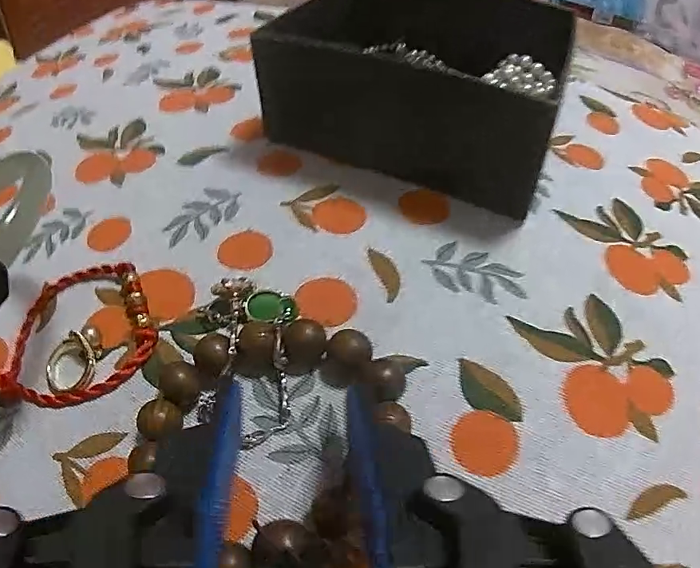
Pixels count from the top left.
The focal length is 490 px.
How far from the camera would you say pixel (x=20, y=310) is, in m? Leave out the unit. 0.164
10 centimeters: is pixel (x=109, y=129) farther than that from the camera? yes
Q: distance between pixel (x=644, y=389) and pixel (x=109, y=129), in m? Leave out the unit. 0.285
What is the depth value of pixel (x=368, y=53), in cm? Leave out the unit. 16.9
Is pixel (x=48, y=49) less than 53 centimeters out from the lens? yes
